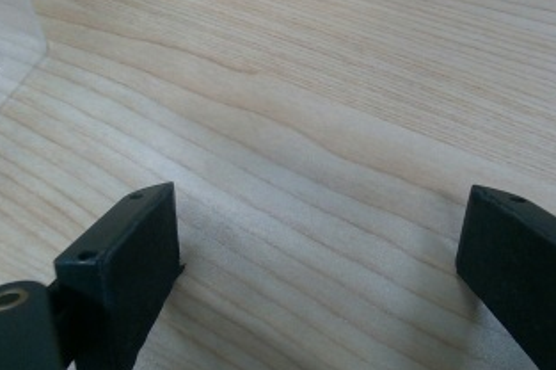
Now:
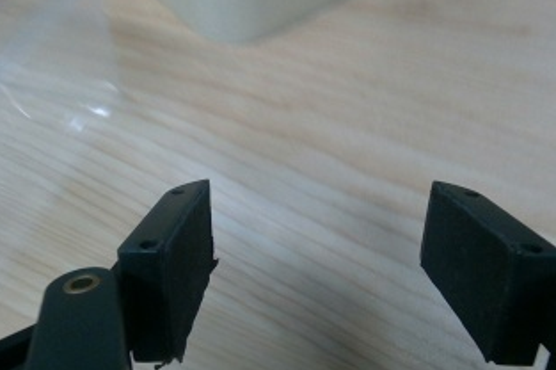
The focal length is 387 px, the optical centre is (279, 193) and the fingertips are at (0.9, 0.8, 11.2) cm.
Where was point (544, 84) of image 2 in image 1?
out of view
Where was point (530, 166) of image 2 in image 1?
[550, 154]
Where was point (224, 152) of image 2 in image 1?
[166, 125]
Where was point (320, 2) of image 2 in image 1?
out of view
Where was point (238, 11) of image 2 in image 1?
out of view
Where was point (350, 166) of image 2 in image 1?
[323, 146]
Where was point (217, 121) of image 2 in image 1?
[161, 87]
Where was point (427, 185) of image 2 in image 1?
[419, 174]
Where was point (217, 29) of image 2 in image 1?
out of view
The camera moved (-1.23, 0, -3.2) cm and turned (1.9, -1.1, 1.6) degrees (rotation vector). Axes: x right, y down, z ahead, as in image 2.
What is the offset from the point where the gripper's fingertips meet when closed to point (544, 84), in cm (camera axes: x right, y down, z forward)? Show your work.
Match in image 1: out of view, so can't triangulate
Depth ≈ 17.2 cm
Right of the camera = (x − centre x) × depth ÷ focal length = (544 − 279) × 17.2 ÷ 387 = 11.8 cm
Down from the camera = (y − centre y) × depth ÷ focal length = (84 − 193) × 17.2 ÷ 387 = -4.8 cm
From the fingertips = (right, down, depth) − fingertips = (11.8, -4.8, 17.2) − (0.9, 0.8, 11.2) = (10.9, -5.6, 6.0) cm
Between the fingers? no
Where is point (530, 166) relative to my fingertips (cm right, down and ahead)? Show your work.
Match in image 1: (550, 154)
Lens distortion: small
With the camera's turn undone = (550, 154) rotated by (-1.9, 1.1, -1.6) degrees = (559, 159)
Disparity in x = 559 − 530 = 29 px
Pixels from centre = 559 − 279 = 280 px
Depth = (focal length × move right − pixels from centre × move ahead) ÷ disparity = (387 × (-1.23) − 280 × (-3.2)) ÷ 29 = (-476.01 − (-896)) ÷ 29 = 419.99 ÷ 29 = 14.5 cm
Right of the camera = (x − centre x) × depth ÷ focal length = (530 − 279) × 14.5 ÷ 387 = 9.4 cm
Down from the camera = (y − centre y) × depth ÷ focal length = (166 − 193) × 14.5 ÷ 387 = -1.0 cm
From the fingertips = (right, down, depth) − fingertips = (9.4, -1.0, 14.5) − (0.9, 0.8, 11.2) = (8.5, -1.8, 3.3) cm
Between the fingers? no
